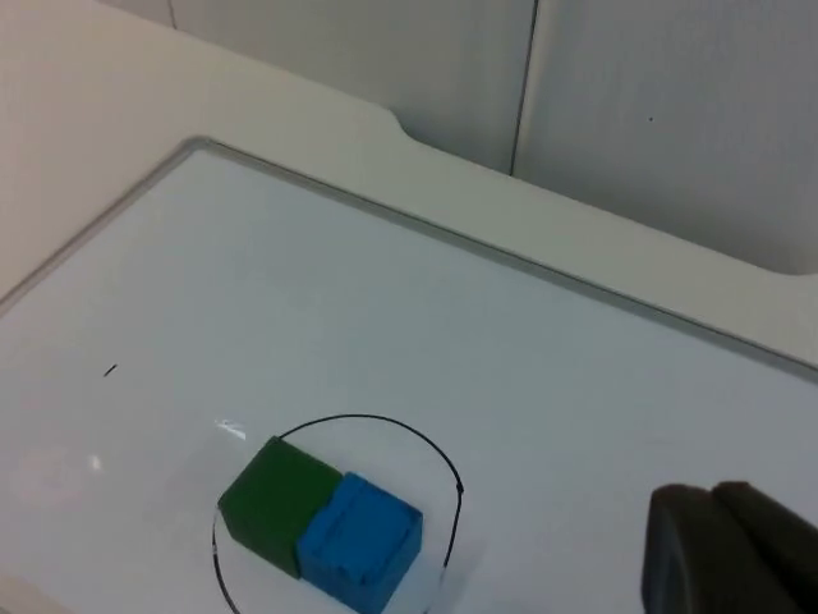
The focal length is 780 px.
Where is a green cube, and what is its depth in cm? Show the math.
Location: (271, 504)
Endpoints: (253, 550), (305, 454)
Span in the image = √((305 - 253)² + (550 - 454)²) = 109 px
True span ≈ 6.2 cm
Distance = focal length · true span / span in the image = 780 · 6.2 / 109 = 44.4 cm
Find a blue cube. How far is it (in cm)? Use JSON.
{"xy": [355, 550], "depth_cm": 40.5}
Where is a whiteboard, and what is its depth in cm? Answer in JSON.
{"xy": [257, 303], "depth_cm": 58.2}
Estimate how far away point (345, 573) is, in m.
0.401
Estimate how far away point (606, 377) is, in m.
0.542
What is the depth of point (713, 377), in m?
0.543
